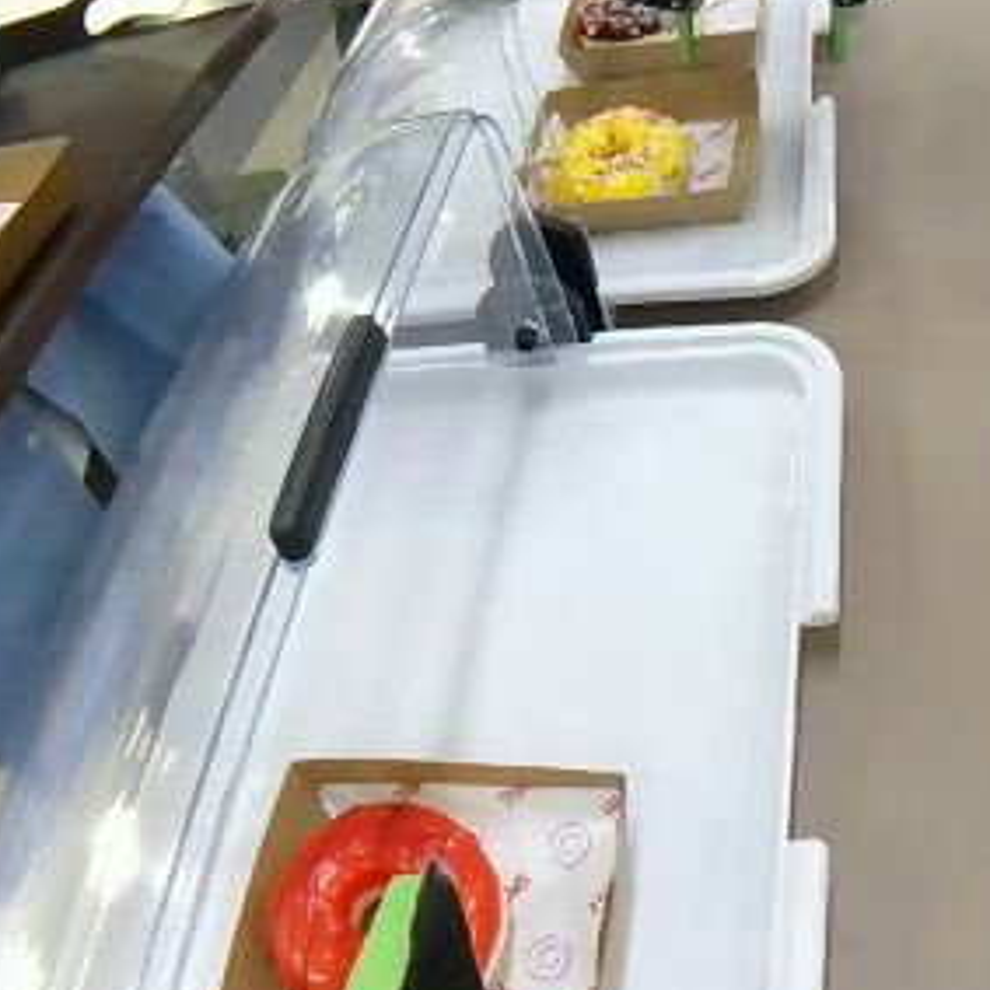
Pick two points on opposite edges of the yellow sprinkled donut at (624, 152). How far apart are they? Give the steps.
True size: about 8.7 cm
Opposite edges: (554, 155), (690, 155)
Apparent size = 690 - 554 = 136 px
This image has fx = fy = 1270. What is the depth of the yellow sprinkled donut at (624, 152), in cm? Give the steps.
Distance = focal length * true size / apparent size = 1270 * 8.7 / 136 = 81.2 cm
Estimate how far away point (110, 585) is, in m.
0.551
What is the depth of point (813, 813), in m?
0.483
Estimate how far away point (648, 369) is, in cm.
63.3
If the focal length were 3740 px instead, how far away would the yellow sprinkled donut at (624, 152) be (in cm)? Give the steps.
Distance = focal length * true size / apparent size = 3740 * 8.7 / 136 = 239.2 cm
